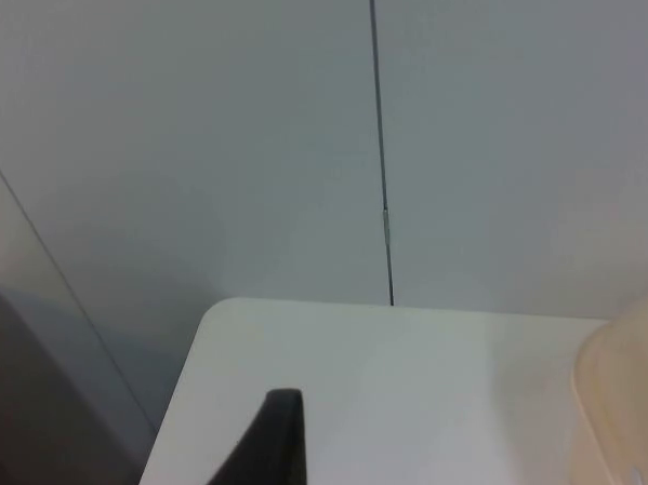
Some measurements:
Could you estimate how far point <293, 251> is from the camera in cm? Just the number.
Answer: 69.8
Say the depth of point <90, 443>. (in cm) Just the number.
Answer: 115.3
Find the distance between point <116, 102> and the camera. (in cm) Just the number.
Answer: 58.7
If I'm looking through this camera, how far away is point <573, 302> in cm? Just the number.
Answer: 69.2
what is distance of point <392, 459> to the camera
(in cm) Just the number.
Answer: 61.0
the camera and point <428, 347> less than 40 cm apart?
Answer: No.
